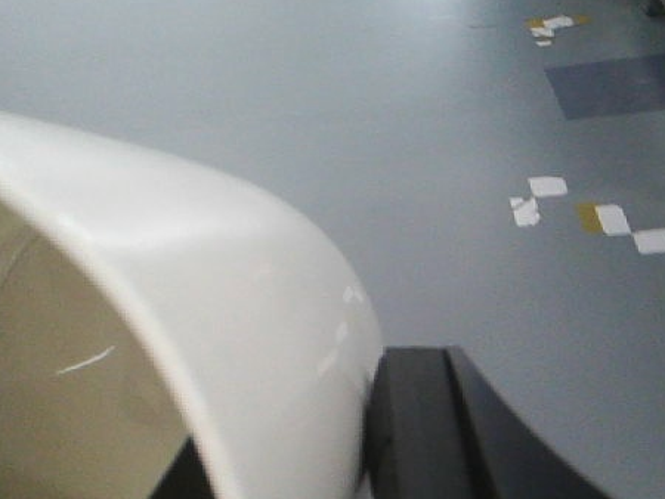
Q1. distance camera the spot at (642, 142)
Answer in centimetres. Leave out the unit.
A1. 152.3

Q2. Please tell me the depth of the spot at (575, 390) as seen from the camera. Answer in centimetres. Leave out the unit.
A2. 117.6

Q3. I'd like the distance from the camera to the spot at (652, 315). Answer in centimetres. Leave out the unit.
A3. 124.3

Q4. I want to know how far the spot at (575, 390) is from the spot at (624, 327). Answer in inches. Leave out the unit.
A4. 6.0

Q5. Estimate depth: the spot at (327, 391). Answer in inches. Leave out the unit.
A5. 4.1

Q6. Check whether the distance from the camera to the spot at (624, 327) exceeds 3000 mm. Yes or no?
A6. no

